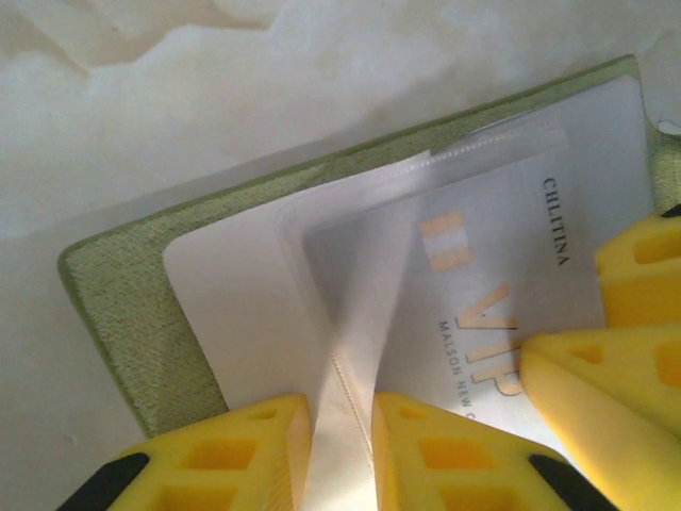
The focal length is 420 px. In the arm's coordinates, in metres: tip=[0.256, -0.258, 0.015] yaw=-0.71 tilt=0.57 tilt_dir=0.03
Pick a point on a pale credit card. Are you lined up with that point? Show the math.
Pale credit card: pixel (438, 279)
Going straight down, the gripper lands at: (337, 411)
Gap right in the picture ≈ 0.016 m
Gap up in the picture ≈ 0.031 m
Picture right, in the arm's axes = (cos(yaw), sin(yaw)) = (cos(-0.71), sin(-0.71)) = (0.758, -0.652)
Picture up, in the arm's axes = (-sin(yaw), cos(yaw)) = (0.652, 0.758)
Move = gap right · picture right + gap up · picture up = 0.016 · (0.758, -0.652) + 0.031 · (0.652, 0.758) = (0.032, 0.013) m
Goal = tip + move = (0.256, -0.258) + (0.032, 0.013) = (0.288, -0.245) m
Length of the move = √(0.032² + 0.013²) = 0.035 m
Lined up (within 0.02 m)? 0.035 ≥ 0.02, so no
